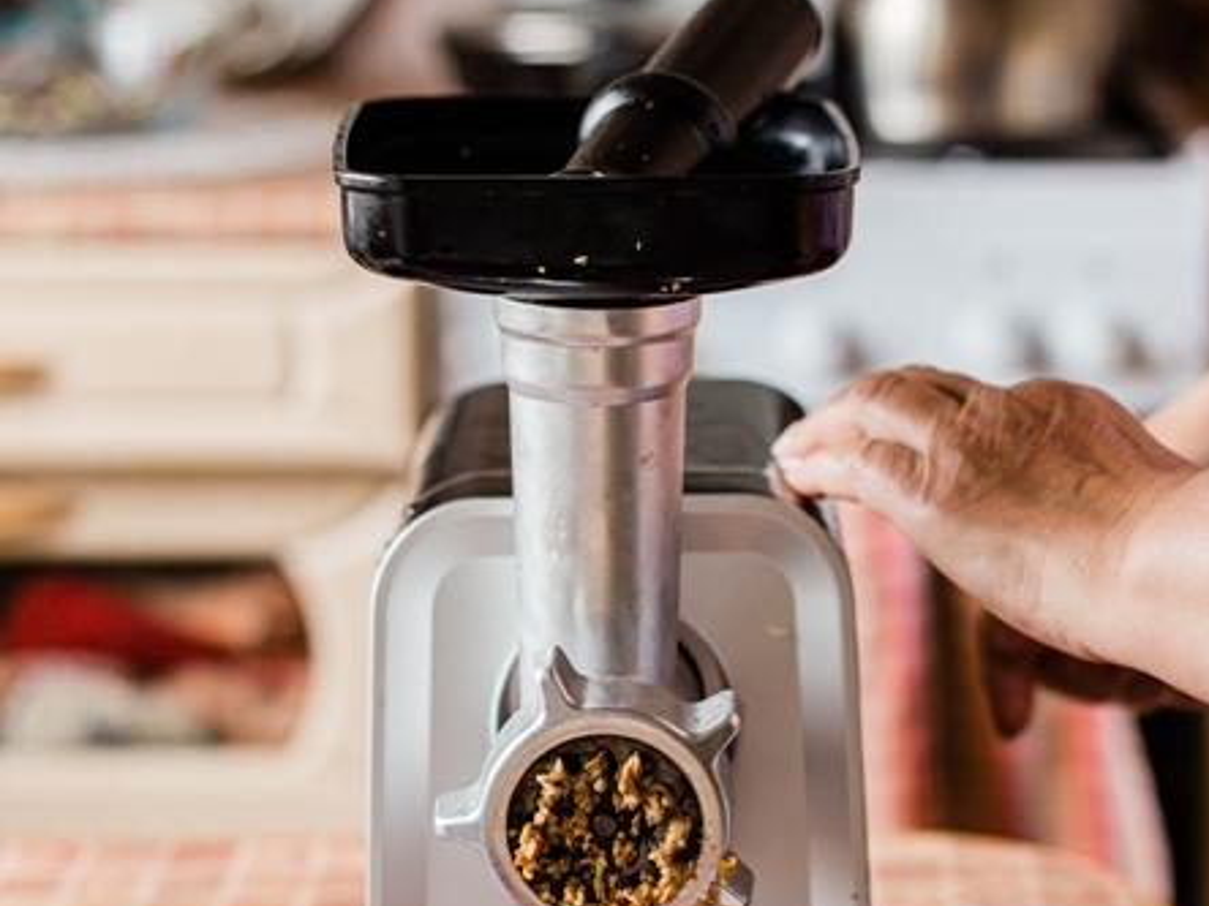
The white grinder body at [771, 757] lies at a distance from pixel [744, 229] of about 0.2 metres.
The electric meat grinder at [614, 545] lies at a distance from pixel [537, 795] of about 0.1 metres.
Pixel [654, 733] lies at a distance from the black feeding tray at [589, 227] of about 0.2 metres.
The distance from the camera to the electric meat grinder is 1.4 metres.
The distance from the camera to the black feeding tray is 1.3 metres.
